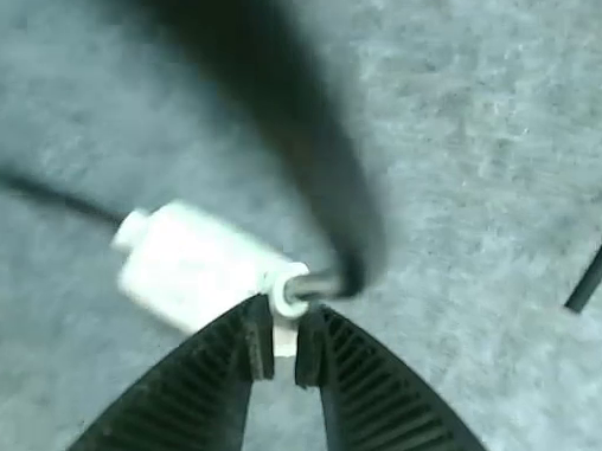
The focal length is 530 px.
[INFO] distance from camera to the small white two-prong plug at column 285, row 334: 13.4 cm.
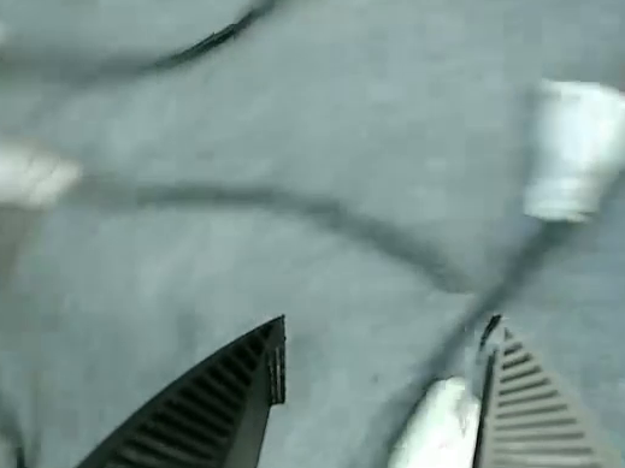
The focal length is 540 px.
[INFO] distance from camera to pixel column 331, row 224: 17.6 cm.
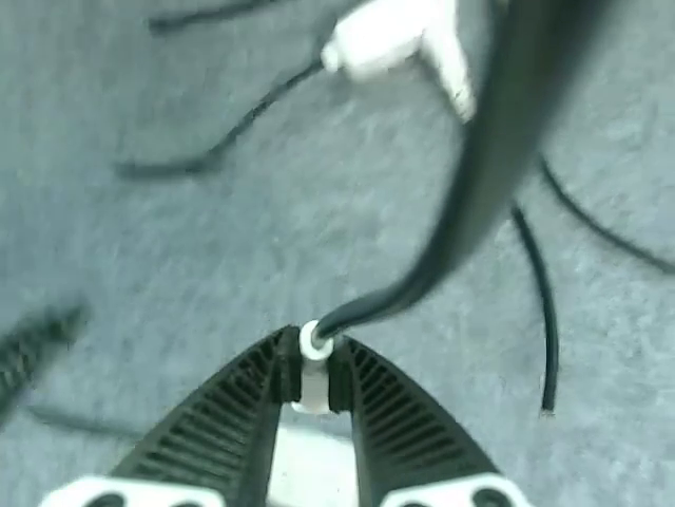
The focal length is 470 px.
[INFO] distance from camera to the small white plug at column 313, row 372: 12.7 cm.
